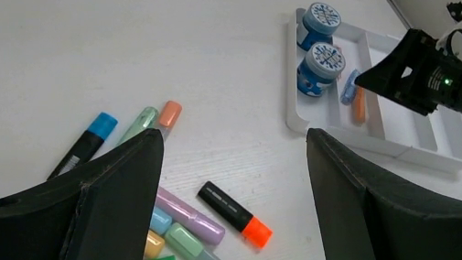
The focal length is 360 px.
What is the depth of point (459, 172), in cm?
63.4
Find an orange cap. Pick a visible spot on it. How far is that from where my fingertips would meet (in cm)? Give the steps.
Where the fingertips would meet: pixel (233, 135), depth ≈ 14.9 cm
Orange cap: pixel (257, 232), depth ≈ 42.9 cm
Ahead = object depth − fingertip depth = 42.9 − 14.9 = 28.0 cm
Right of the fingertips ≈ 1.8 cm
Down from the fingertips ≈ 14.8 cm
Straight-line distance = √(ahead² + right² + down²) = √(28.0² + 1.8² + 14.8²) = 31.7 cm
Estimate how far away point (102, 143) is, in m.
0.433
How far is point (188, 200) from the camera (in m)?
0.440
